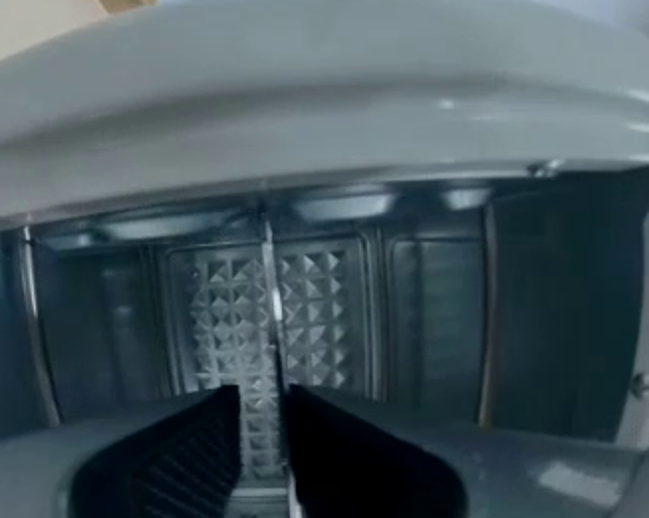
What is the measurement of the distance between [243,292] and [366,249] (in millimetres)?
124

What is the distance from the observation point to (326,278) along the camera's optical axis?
287 mm

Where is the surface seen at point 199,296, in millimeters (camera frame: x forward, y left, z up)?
(265, 117, -37)

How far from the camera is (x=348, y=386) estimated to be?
30.0 centimetres

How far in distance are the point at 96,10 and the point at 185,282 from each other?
0.935 ft

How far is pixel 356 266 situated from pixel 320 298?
45mm

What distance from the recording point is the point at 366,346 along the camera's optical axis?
11.78 inches

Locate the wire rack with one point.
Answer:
(272, 314)

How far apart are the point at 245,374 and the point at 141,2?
391 mm

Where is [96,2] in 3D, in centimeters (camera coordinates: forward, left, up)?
(17.4, 20.5, 24.7)

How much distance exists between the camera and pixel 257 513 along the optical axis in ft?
0.899

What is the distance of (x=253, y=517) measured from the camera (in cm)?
26.9

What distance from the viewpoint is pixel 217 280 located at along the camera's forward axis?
269mm

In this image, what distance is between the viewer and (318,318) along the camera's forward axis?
0.950 ft

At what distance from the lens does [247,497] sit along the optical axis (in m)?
0.287
